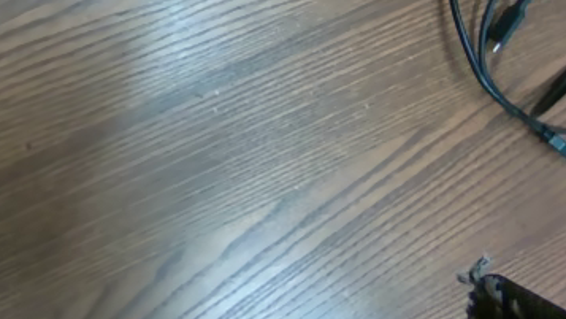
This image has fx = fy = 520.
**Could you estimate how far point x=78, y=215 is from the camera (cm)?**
29.7

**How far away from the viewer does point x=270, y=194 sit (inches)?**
13.0

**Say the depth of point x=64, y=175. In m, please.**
0.290

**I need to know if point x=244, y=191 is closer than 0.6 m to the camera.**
yes

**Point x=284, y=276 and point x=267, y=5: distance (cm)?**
17.4

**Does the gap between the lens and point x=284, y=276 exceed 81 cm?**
no

